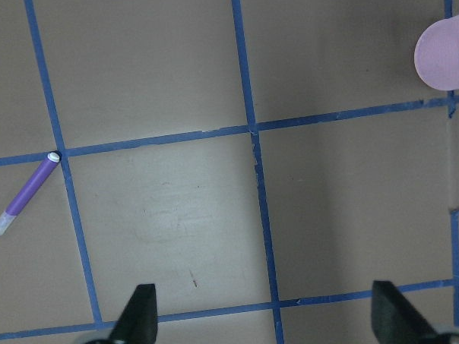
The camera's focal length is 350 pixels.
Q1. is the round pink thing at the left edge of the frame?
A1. no, it's at the right edge

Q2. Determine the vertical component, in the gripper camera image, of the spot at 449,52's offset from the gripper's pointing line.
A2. About 0.144m up.

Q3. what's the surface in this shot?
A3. grey surface with a blue line grid

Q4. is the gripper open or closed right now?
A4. open

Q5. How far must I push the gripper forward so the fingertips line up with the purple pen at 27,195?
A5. Roughly 0.275m ahead of the tips.

